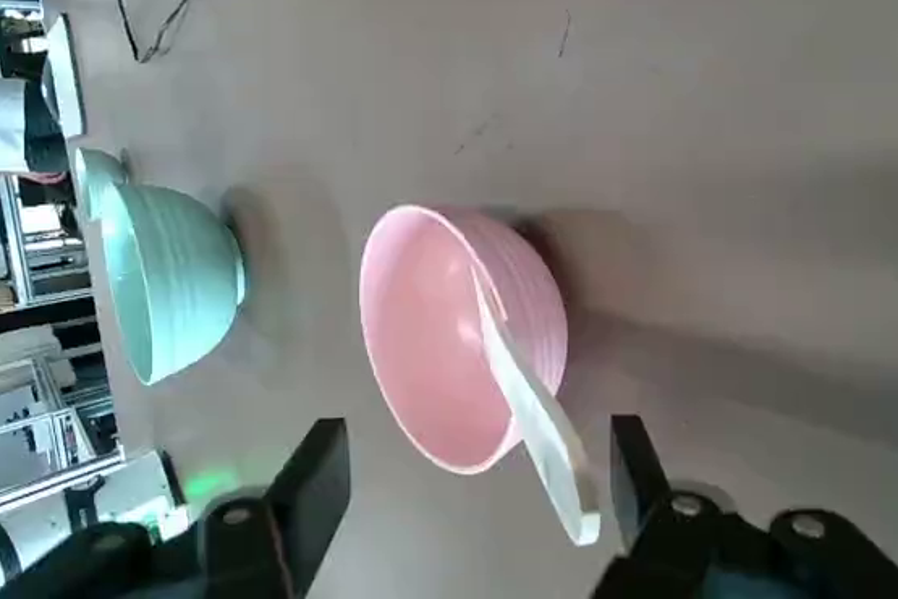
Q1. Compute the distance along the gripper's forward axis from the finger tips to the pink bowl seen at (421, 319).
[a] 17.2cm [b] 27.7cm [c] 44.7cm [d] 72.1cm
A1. a

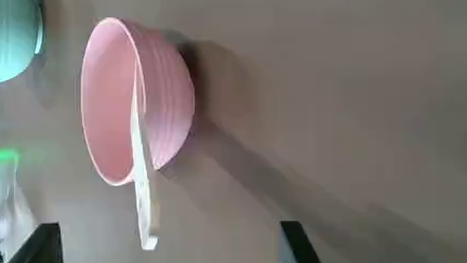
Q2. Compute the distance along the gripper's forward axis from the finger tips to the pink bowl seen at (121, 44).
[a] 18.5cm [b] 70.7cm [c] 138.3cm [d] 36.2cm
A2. a

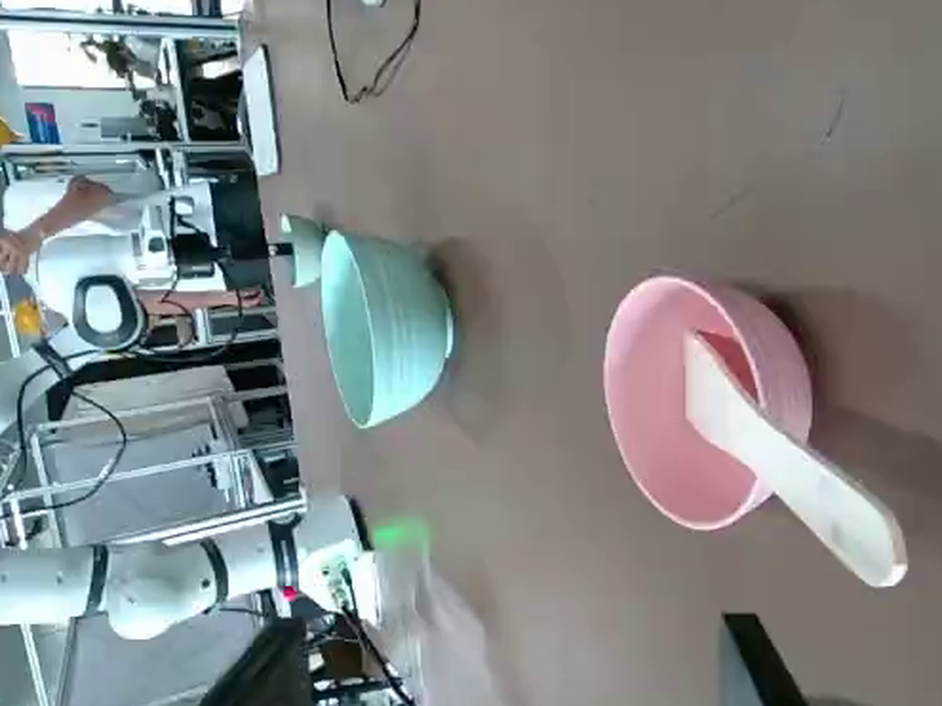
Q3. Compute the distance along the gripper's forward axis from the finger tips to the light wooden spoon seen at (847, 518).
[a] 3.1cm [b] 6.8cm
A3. b

